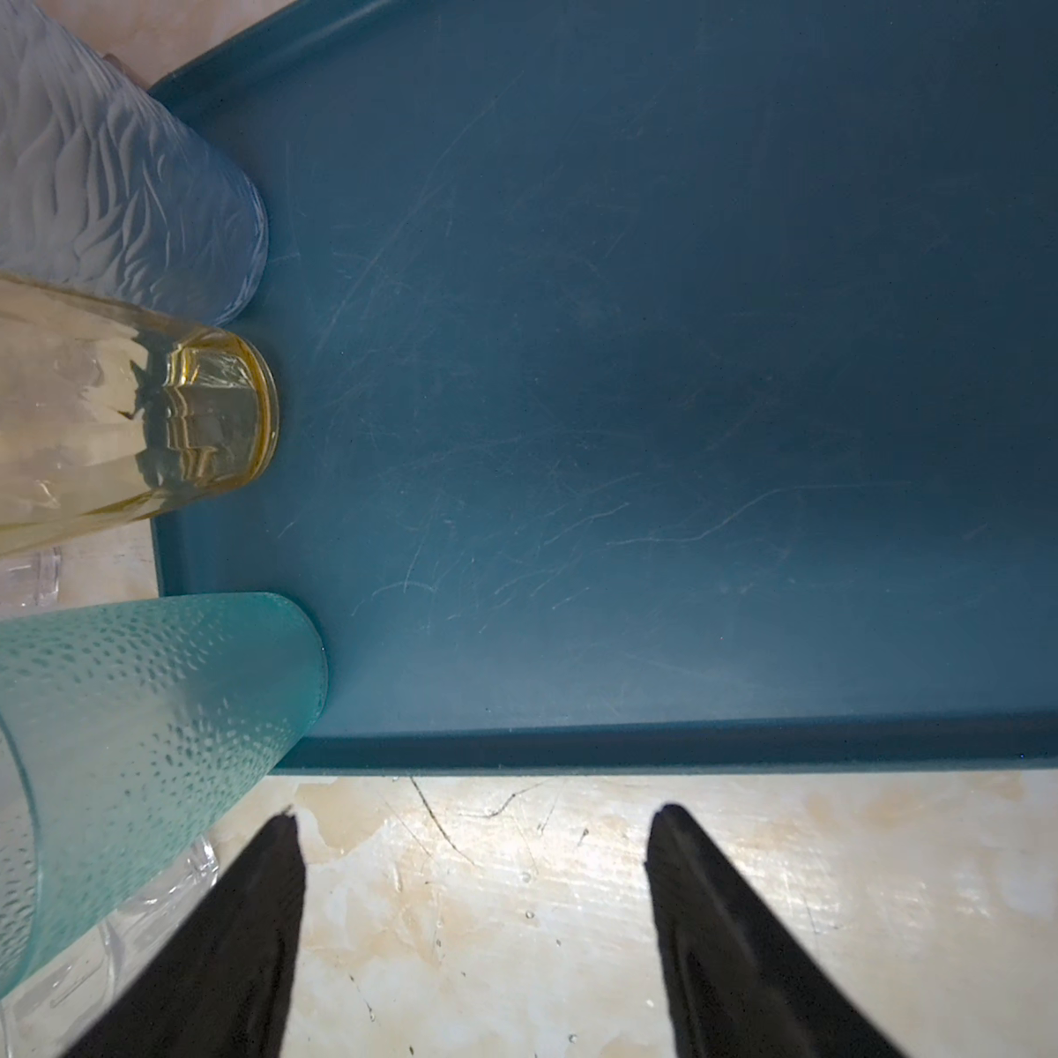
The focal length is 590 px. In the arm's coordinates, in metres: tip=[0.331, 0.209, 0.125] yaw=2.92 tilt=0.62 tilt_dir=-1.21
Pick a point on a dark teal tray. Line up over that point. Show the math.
Dark teal tray: pixel (749, 368)
Where the gripper would land: (600, 690)
Offset right in the image ~ 0.046 m
Offset up in the image ~ 0.096 m
Image right, in the arm's axes = (cos(yaw), sin(yaw)) = (cos(2.92), sin(2.92)) = (-0.976, 0.220)
Image up, in the arm's axes = (-sin(yaw), cos(yaw)) = (-0.220, -0.976)
Move = offset right * image right + offset up * image up = 0.046 * (-0.976, 0.220) + 0.096 * (-0.220, -0.976) = (-0.066, -0.084) m
New position = tip + move = (0.331, 0.209) + (-0.066, -0.084) = (0.265, 0.125) m
Distance to move = sqrt((-0.066)**2 + (-0.084)**2) = 0.107 m
Lined up already (within 0.02 m)? 0.107 >= 0.02, so no
